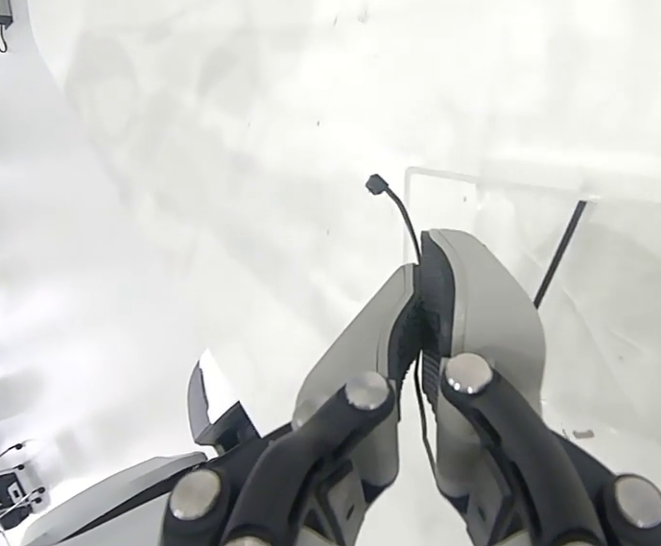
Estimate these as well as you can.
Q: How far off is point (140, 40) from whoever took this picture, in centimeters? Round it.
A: It's roughly 29 cm from the lens.
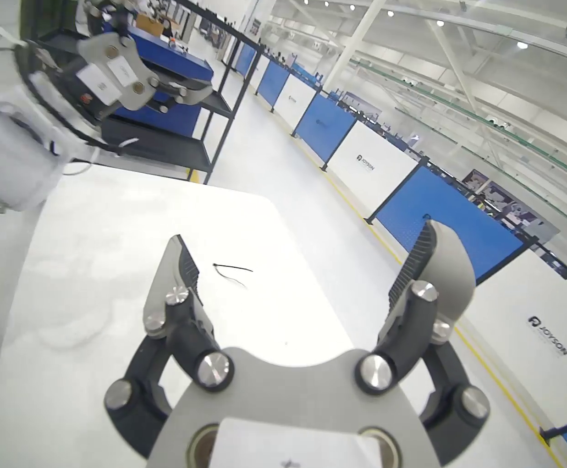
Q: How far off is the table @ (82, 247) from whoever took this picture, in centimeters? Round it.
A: It's roughly 38 cm from the lens.
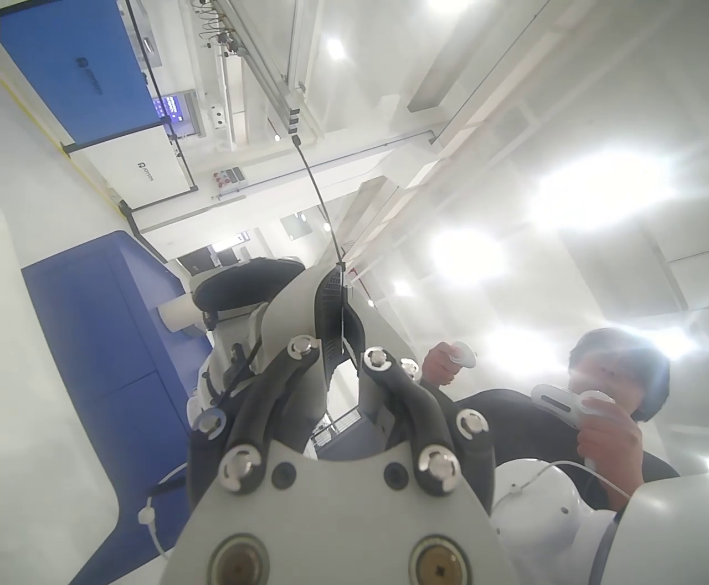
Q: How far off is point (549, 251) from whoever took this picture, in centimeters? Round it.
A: It's roughly 626 cm from the lens.
